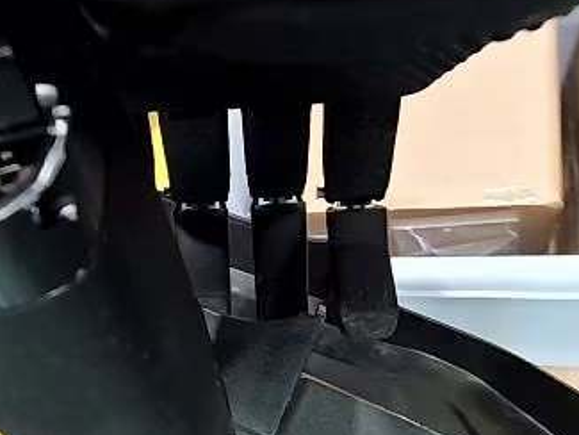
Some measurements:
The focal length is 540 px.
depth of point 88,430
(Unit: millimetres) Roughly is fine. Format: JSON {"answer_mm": 68}
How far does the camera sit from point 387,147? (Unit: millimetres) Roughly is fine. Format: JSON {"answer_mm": 132}
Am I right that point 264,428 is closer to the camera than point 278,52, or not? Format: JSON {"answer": false}
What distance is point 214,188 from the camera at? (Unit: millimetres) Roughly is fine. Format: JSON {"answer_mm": 131}
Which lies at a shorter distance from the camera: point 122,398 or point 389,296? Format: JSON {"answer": "point 122,398"}
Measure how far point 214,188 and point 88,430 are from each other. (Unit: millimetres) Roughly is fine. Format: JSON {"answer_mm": 73}
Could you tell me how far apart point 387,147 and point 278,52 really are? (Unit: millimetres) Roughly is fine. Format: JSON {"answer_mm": 69}
